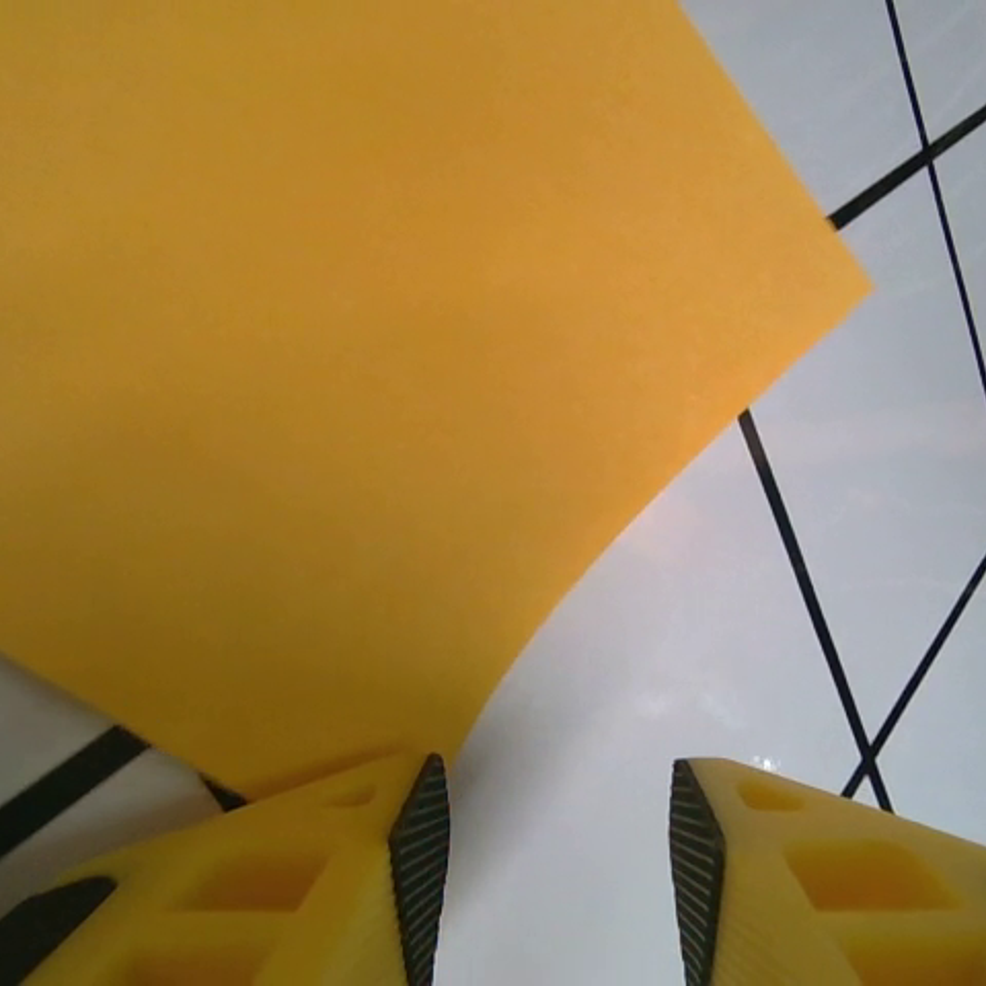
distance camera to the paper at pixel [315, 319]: 9.1cm.
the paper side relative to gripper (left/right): Left.
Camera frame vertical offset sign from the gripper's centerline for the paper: Up.
